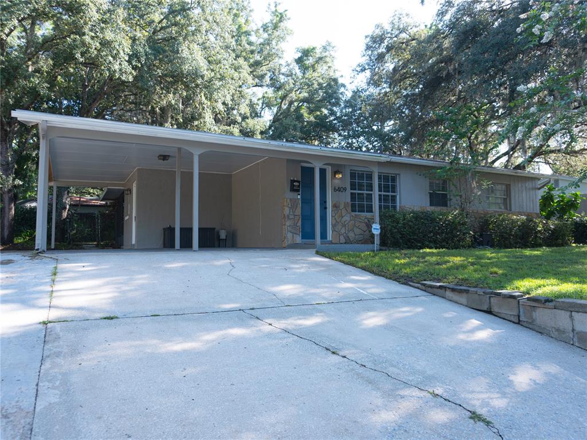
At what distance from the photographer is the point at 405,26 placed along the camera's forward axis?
18.4 m

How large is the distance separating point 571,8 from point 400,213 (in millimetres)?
6015

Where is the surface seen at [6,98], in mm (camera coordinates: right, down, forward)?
(-9160, -3881, 13102)

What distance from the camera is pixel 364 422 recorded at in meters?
2.84

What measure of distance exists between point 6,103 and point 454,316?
584 inches

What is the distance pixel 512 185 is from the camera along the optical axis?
1566cm

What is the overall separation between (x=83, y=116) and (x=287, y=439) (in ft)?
54.6

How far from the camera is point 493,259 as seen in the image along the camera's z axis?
912cm

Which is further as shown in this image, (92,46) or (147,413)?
(92,46)

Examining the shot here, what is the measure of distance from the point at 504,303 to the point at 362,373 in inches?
125

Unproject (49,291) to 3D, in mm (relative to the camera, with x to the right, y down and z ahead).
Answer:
(-3205, 938, 5402)

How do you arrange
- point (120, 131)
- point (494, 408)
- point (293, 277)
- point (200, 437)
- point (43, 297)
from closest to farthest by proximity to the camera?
1. point (200, 437)
2. point (494, 408)
3. point (43, 297)
4. point (293, 277)
5. point (120, 131)

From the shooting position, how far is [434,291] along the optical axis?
264 inches

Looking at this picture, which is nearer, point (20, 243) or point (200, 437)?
point (200, 437)

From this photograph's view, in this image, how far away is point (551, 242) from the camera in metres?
13.4

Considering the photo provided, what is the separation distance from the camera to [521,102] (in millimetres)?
9844

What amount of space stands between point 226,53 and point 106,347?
17.0 metres

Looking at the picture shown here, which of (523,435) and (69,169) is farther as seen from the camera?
(69,169)

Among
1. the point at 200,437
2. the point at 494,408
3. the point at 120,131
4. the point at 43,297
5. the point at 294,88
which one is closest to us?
the point at 200,437

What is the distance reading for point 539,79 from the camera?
12867 millimetres

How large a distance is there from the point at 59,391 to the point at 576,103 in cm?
1527

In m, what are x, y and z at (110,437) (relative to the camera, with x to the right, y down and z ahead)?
(-1.10, 1.31, 2.46)

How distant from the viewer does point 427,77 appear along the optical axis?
16750mm
